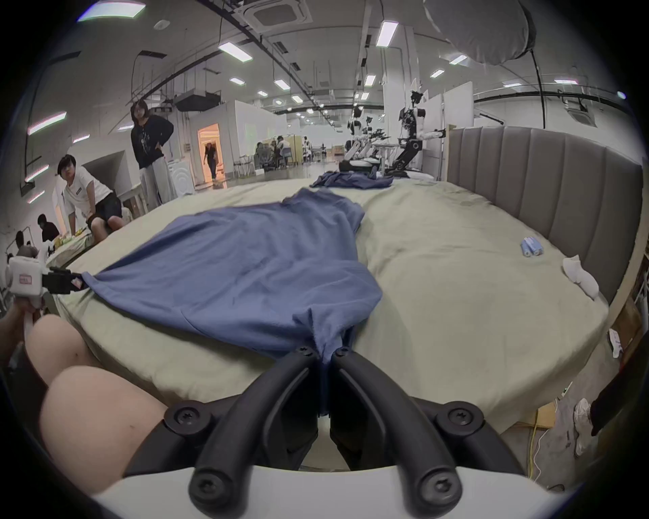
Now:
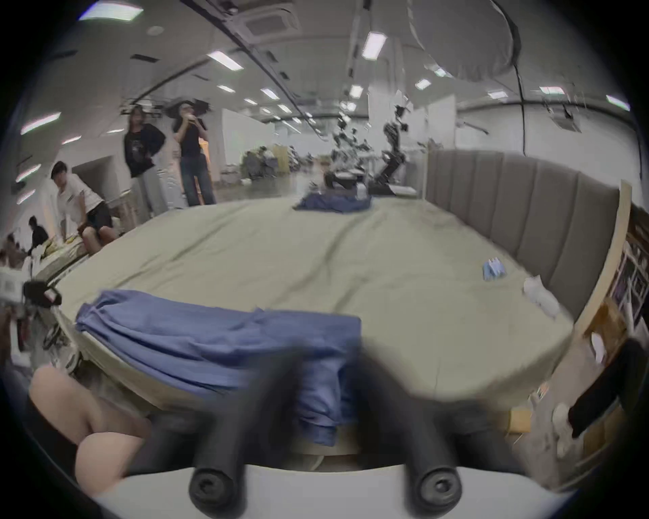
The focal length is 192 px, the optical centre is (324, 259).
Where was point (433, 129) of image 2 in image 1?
[449, 118]
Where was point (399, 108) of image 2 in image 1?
[415, 94]
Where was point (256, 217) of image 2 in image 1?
[270, 195]
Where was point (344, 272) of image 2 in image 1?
[373, 241]
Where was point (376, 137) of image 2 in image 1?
[391, 126]
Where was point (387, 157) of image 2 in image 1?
[404, 143]
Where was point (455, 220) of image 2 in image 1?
[482, 200]
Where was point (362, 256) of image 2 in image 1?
[392, 227]
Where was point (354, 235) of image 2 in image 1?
[379, 208]
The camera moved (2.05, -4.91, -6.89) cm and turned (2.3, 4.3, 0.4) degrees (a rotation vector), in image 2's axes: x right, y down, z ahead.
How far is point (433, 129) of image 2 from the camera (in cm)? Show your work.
Match in image 1: (449, 118)
Lens distortion: too large to triangulate
Depth by eye ~ 236.3 cm
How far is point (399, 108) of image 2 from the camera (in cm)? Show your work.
Match in image 1: (415, 94)
Lens distortion: too large to triangulate
Depth by eye ~ 202.0 cm
